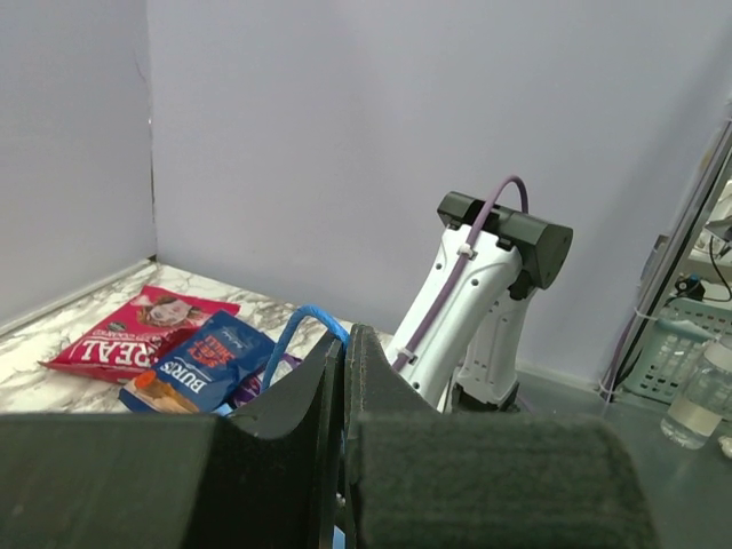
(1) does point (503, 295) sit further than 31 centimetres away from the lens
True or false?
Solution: true
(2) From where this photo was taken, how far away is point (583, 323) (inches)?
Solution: 33.4 inches.
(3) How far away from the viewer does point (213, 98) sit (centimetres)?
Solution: 88.9 centimetres or so.
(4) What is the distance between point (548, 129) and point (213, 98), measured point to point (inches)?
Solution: About 25.1 inches apart.
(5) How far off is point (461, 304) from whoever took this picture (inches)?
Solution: Point (461, 304) sits about 13.8 inches away.
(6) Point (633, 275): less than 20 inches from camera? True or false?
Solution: false
